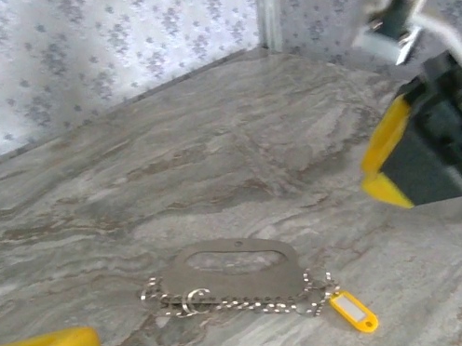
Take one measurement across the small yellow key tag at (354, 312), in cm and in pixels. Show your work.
Physical size ≈ 4.5 cm
Opposite edges: (335, 295), (374, 330)
Apparent size = √((374 - 335)² + (330 - 295)²) = 52 px
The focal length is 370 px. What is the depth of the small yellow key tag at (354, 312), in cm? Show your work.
Depth = focal length × physical size / apparent size = 370 × 4.5 / 52 = 32.0 cm
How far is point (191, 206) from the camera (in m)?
0.437
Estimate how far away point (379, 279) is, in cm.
34.2
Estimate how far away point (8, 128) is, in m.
0.562
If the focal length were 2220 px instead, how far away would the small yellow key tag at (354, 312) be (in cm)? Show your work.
Depth = focal length × physical size / apparent size = 2220 × 4.5 / 52 = 192.1 cm
